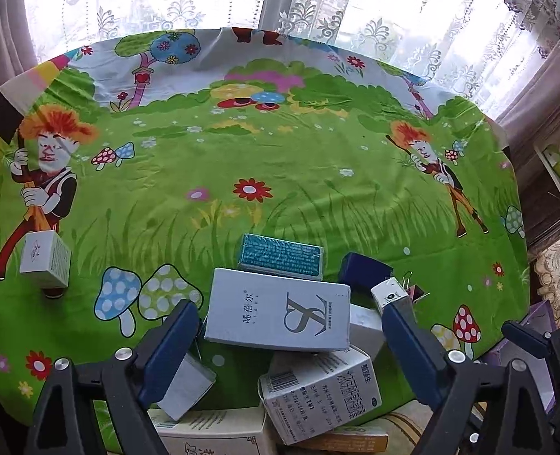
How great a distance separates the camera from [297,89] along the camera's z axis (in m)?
0.403

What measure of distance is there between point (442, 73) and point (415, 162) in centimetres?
50.4

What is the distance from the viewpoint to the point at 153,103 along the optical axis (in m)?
0.325

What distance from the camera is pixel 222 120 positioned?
325mm

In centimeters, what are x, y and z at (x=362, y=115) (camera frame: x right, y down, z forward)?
(14.8, -20.2, 40.4)

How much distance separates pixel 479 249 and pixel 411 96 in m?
0.390

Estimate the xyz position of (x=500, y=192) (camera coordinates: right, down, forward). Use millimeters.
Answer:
(425, -71, 344)

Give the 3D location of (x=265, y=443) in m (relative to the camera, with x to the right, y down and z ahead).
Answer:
(-0.010, 0.118, 0.099)

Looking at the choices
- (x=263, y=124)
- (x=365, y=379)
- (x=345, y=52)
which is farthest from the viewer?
(x=345, y=52)

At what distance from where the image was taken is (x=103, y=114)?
291mm

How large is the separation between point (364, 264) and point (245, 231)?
0.384 ft

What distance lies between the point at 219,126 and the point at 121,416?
1.101 feet

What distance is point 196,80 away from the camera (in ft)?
1.224

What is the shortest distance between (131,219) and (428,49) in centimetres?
79.4

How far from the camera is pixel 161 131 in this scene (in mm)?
293

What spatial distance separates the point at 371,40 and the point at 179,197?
1.951 feet

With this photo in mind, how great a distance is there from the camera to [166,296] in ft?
0.637

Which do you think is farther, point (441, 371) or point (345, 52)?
point (345, 52)

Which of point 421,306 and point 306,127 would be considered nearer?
point 421,306

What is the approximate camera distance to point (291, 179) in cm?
28.9

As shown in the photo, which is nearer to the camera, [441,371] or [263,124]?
[441,371]

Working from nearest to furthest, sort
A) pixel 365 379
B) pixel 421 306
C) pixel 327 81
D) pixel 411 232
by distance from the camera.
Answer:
pixel 365 379, pixel 421 306, pixel 411 232, pixel 327 81

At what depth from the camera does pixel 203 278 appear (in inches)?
8.27
